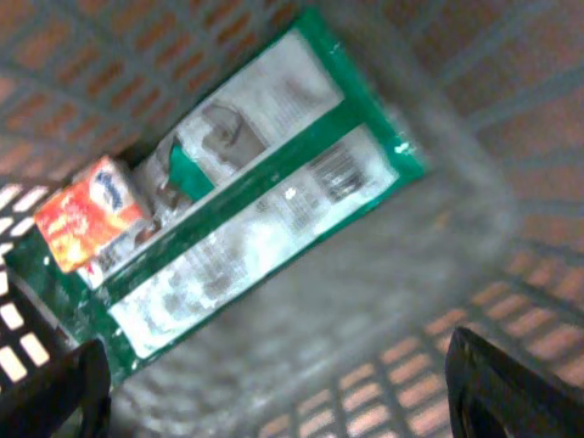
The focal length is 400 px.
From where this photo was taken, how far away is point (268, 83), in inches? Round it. Approximately 11 in.
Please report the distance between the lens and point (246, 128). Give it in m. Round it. Approximately 0.28 m.
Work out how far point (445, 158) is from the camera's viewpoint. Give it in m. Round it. Approximately 0.28 m.
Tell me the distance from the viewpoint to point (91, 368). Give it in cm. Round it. Approximately 8 cm.
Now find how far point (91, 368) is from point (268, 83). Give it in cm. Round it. Approximately 23 cm.
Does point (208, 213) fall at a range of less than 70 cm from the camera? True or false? True.
